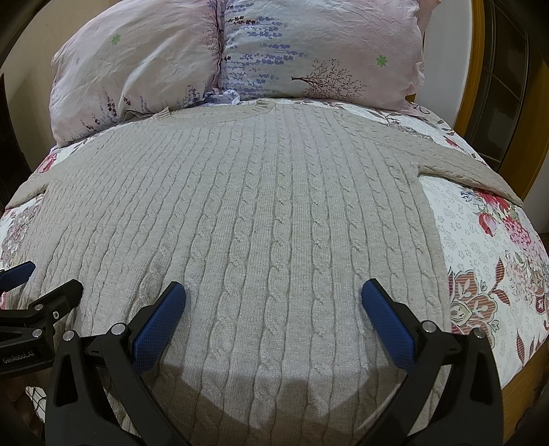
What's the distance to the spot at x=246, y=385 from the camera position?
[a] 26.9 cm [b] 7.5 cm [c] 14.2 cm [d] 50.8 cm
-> [b] 7.5 cm
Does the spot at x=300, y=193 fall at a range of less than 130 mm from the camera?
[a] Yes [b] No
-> [b] No
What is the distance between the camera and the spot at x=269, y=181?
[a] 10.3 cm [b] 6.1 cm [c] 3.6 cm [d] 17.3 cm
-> [d] 17.3 cm
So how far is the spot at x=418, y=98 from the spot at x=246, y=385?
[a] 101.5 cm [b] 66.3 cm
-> [b] 66.3 cm
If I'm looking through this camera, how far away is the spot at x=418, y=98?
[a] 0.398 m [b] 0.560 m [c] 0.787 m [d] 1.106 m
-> [a] 0.398 m
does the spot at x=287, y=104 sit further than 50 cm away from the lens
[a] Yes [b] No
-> [b] No
